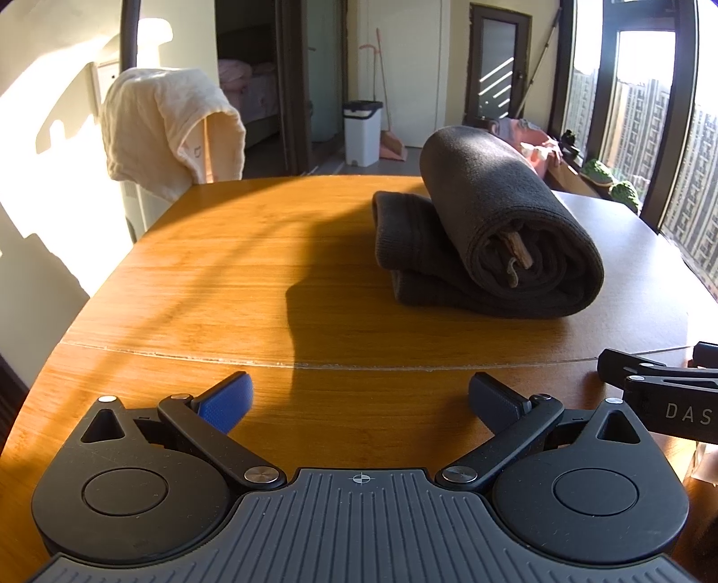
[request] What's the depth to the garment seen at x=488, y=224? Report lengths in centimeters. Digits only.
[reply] 15.1
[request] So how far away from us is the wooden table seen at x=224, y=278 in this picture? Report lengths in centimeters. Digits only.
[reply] 22.7
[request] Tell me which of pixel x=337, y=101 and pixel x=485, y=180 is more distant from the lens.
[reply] pixel x=337, y=101
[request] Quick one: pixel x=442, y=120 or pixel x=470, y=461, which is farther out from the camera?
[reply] pixel x=442, y=120
